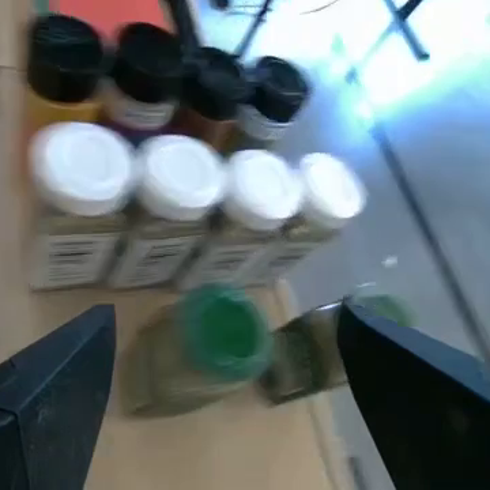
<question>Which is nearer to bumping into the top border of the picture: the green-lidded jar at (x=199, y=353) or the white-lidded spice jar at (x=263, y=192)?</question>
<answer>The white-lidded spice jar.</answer>
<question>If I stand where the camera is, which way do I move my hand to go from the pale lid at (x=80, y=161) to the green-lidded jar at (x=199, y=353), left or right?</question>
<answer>Right.</answer>
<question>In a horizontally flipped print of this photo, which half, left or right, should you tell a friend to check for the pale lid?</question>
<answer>Right.</answer>
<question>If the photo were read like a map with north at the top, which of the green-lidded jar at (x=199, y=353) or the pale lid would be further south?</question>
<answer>The green-lidded jar.</answer>
